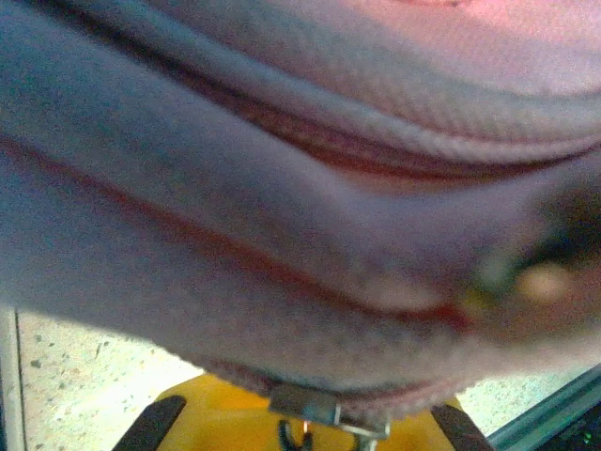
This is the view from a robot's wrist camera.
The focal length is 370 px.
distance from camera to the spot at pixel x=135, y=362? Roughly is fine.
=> 0.18 meters
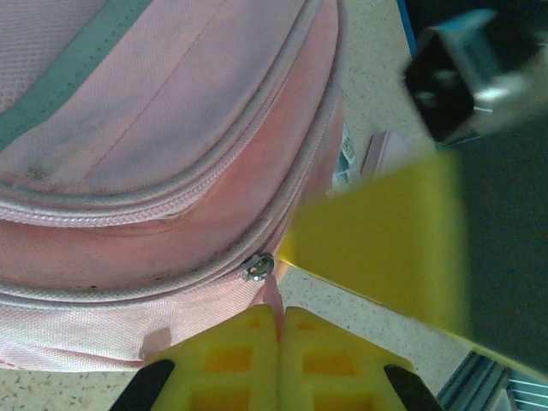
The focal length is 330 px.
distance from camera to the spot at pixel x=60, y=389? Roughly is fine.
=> 0.19 meters
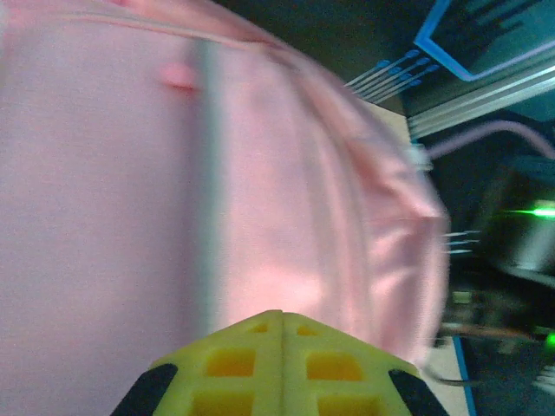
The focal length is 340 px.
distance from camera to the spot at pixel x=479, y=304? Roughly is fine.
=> 0.22 meters
